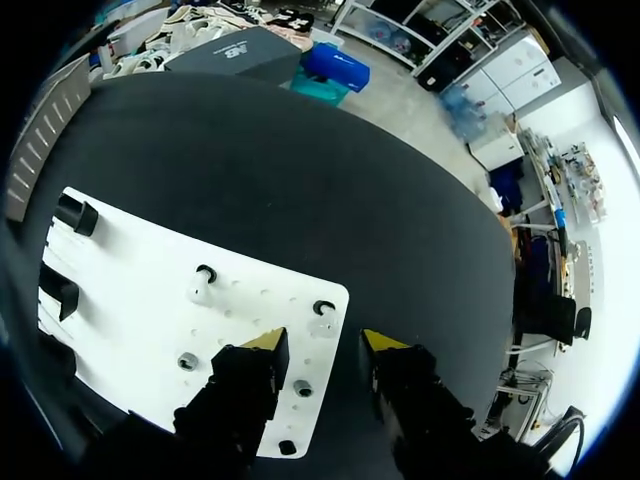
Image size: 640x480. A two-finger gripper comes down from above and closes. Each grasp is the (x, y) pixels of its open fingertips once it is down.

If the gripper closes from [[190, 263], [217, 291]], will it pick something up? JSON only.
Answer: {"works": true}

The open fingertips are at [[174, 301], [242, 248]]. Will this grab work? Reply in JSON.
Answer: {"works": false, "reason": "slips"}

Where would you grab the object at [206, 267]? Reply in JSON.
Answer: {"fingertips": [[187, 257], [221, 296]]}

